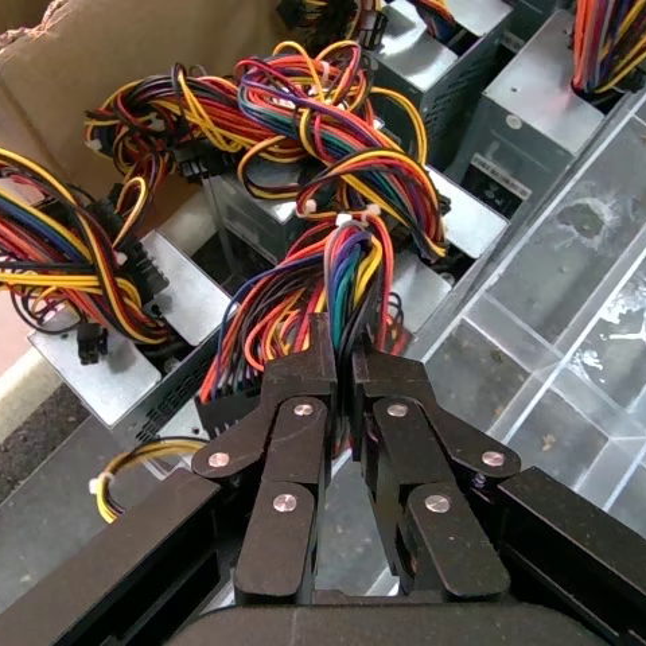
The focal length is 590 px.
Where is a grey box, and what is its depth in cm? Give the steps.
Location: (536, 121)
Edge pixels: (492, 80), (578, 152)
Apparent size = √((578 - 492)² + (152 - 80)²) = 112 px
Real size ≈ 6.3 cm
Distance = focal length × real size / apparent size = 590 × 6.3 / 112 = 33.2 cm
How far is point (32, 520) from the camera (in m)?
0.39
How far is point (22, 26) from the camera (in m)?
0.35
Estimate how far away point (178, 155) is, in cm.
29.3
